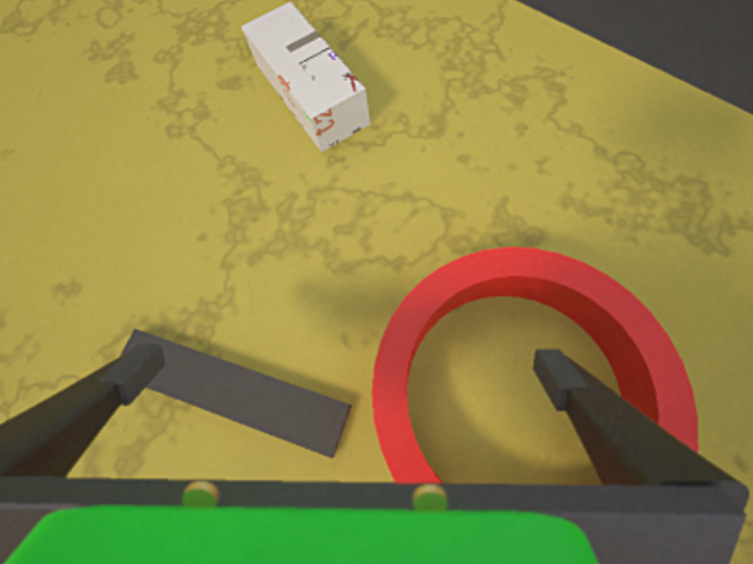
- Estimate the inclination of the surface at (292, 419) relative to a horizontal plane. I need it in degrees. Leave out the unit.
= 0
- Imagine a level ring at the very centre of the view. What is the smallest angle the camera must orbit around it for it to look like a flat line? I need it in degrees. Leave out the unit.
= 70
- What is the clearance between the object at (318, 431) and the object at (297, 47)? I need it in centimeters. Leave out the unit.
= 10.1
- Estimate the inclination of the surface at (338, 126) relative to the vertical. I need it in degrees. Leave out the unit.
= 0
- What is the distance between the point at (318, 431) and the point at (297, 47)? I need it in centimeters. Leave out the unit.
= 16.4
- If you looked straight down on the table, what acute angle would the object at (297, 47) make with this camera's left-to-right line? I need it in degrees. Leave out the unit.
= 57
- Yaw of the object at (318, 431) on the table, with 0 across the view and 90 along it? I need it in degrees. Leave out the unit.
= 19
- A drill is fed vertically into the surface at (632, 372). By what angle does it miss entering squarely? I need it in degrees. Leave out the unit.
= 90
